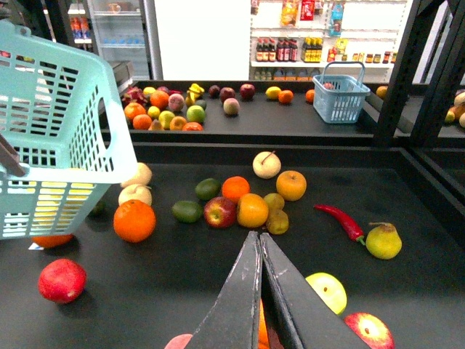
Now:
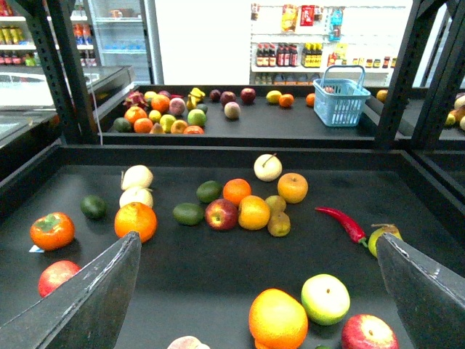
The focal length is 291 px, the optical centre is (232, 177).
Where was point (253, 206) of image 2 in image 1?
[251, 204]
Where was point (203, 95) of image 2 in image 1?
[202, 91]
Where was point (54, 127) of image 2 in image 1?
hidden
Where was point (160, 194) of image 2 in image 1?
[158, 192]
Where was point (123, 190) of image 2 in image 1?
[122, 188]
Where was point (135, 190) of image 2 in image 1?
[134, 188]
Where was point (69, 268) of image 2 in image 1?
[69, 267]
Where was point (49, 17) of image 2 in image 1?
[45, 11]
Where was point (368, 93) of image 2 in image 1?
[368, 90]
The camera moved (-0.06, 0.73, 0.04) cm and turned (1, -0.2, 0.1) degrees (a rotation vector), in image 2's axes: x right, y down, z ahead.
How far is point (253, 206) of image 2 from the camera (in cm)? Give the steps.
Same point in image 1: (251, 204)
Lens distortion: small
With the camera's turn undone = (251, 204) rotated by (-1, 0.2, -0.1) degrees = (252, 209)
Disparity in y = 209 - 206 = 3 px, too small to triangulate
Depth by eye ≈ 70.5 cm
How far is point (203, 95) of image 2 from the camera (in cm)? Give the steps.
Same point in image 1: (202, 91)
Lens distortion: small
With the camera's turn undone = (202, 91) rotated by (-1, 0.2, -0.1) degrees = (203, 97)
Disparity in y = 97 - 95 = 2 px, too small to triangulate
Depth by eye ≈ 170.5 cm
